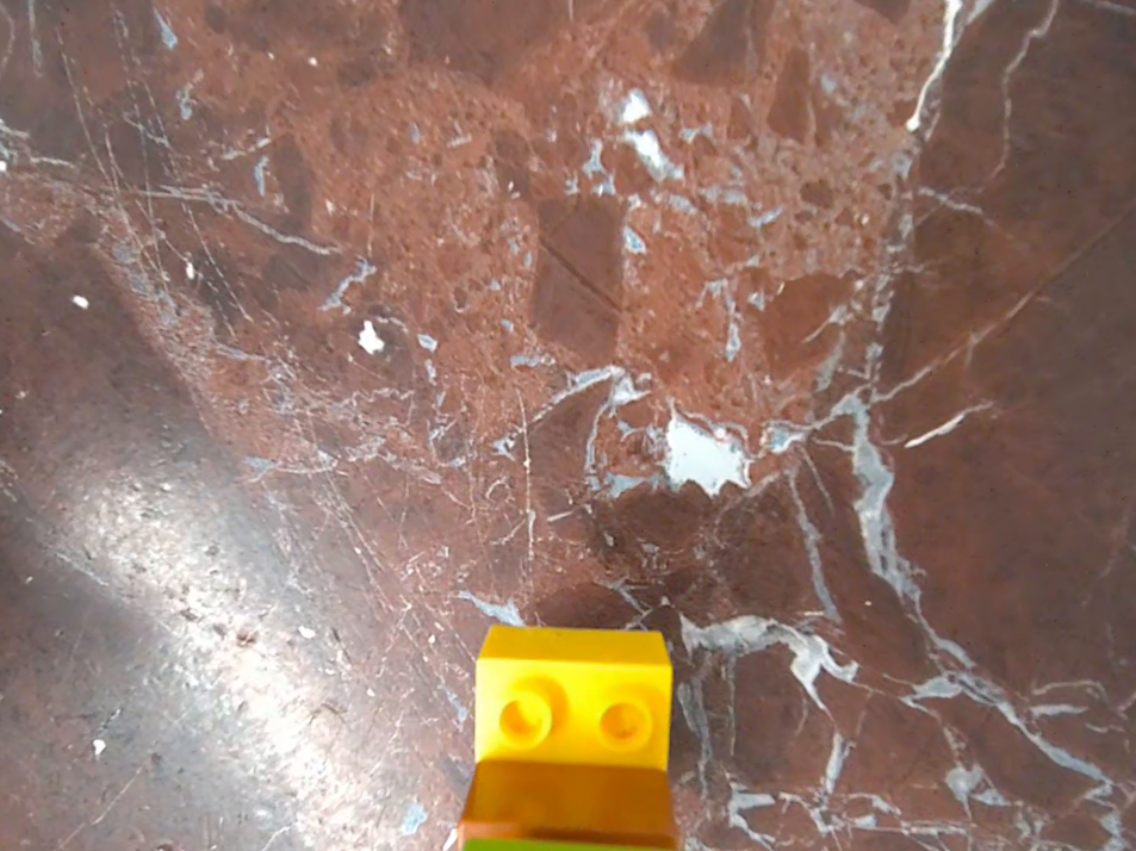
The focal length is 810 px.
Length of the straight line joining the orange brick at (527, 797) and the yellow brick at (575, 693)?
0.7 inches
